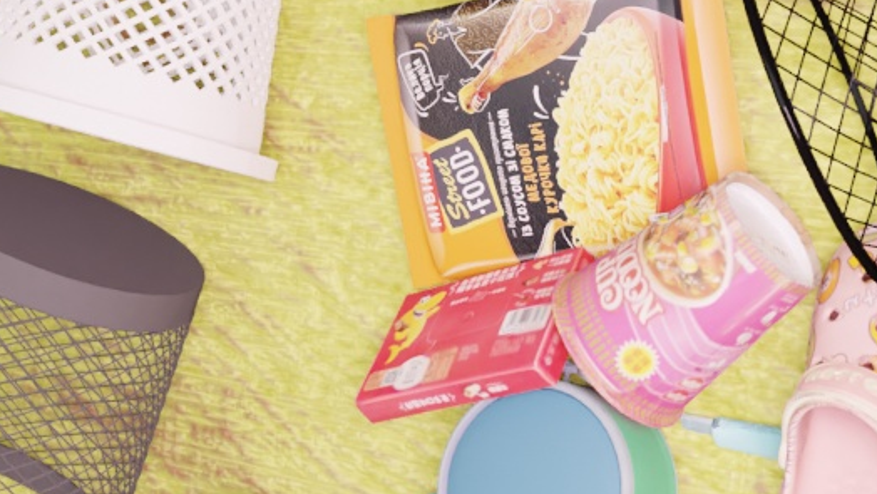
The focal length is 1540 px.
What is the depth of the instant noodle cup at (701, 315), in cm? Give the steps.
Edge pixels: (587, 383), (778, 196)
Physical size: about 13.4 cm
Size in the image = sqrt((778 - 587)^2 + (383 - 196)^2) = 267 px
Depth = focal length * physical size / size in the image = 1540 * 13.4 / 267 = 77.3 cm
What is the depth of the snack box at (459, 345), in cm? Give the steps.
Edge pixels: (361, 412), (591, 255)
Physical size: about 15.5 cm
Size in the image = sqrt((591 - 361)^2 + (412 - 255)^2) = 278 px
Depth = focal length * physical size / size in the image = 1540 * 15.5 / 278 = 85.9 cm
